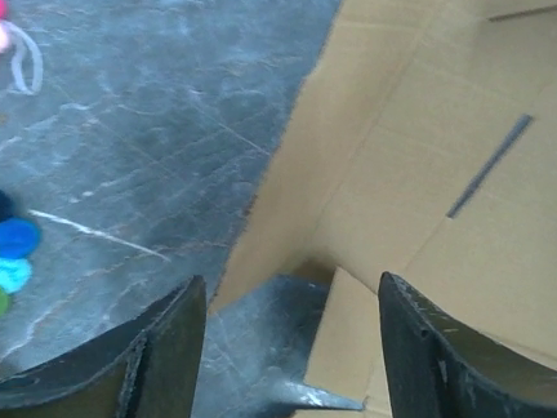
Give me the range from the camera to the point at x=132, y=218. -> Approximately 25.0 centimetres.
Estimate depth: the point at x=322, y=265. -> Approximately 26.1 centimetres.
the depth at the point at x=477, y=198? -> Approximately 23.7 centimetres.
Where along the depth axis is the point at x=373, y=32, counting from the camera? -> Approximately 17.4 centimetres.
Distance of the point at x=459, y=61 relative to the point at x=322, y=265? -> Approximately 11.8 centimetres.
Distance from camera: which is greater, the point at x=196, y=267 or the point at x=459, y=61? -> The point at x=196, y=267.
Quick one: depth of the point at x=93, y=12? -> Approximately 27.1 centimetres.
